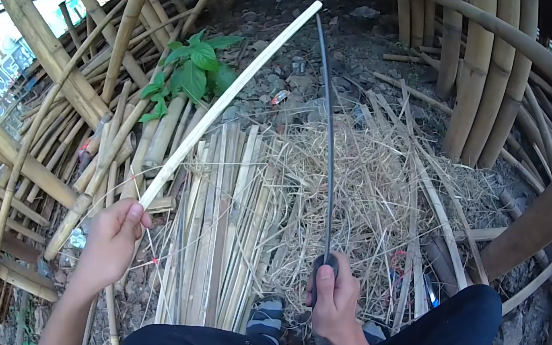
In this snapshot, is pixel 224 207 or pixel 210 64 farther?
pixel 210 64

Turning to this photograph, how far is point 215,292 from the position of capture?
25.25 inches

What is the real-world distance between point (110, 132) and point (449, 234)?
55.62 inches

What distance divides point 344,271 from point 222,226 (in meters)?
0.550

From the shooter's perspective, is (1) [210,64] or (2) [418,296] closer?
(2) [418,296]

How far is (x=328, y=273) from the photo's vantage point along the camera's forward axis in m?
0.266

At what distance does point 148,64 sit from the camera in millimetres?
1790

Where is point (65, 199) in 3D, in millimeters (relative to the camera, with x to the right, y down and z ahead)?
(-1036, 100, 895)

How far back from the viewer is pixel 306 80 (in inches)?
49.51

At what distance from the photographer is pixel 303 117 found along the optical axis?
1084mm

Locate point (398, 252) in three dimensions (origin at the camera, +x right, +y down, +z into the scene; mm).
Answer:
(367, 217, 635)

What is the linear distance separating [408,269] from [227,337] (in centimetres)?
51.7

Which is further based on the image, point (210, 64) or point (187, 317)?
point (210, 64)

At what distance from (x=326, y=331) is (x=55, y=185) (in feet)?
4.274

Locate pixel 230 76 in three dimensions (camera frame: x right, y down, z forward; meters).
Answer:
(-0.206, -0.469, 1.124)

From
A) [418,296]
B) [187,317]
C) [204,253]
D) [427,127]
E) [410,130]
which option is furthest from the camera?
[427,127]

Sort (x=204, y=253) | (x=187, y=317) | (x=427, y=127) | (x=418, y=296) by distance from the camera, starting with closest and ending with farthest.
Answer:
(x=418, y=296) → (x=187, y=317) → (x=204, y=253) → (x=427, y=127)

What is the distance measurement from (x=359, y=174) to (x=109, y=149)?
101.9 centimetres

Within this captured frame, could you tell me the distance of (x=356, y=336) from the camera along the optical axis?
0.268m

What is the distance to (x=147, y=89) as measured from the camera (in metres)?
1.110

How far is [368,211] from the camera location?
2.324 ft

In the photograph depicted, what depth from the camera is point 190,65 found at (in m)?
1.034

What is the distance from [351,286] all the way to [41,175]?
133.3 centimetres
